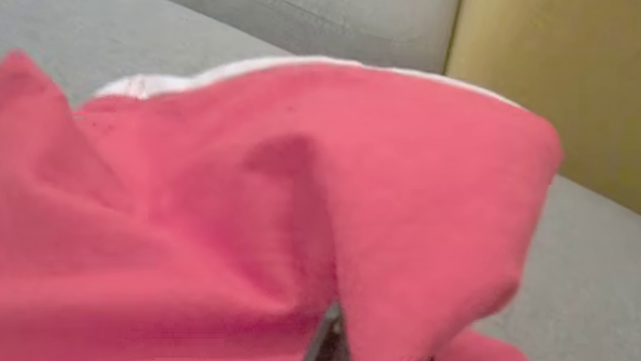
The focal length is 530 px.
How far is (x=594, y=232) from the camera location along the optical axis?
0.332 m

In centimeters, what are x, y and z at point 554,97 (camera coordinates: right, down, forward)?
(19.4, -6.9, 44.3)

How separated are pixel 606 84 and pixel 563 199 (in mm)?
137

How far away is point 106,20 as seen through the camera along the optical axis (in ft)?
0.980

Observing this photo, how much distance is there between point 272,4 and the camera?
19.89 inches

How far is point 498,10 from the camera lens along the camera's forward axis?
419 mm

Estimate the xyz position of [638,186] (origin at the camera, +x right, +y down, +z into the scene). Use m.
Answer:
(0.298, 0.004, 0.479)

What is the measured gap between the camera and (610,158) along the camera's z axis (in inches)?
18.32

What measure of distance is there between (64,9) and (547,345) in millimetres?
290

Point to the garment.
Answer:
(105, 272)

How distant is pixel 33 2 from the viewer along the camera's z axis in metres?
0.289

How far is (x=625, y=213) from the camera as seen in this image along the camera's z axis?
37.0 cm

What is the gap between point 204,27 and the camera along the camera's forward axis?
1.076 ft
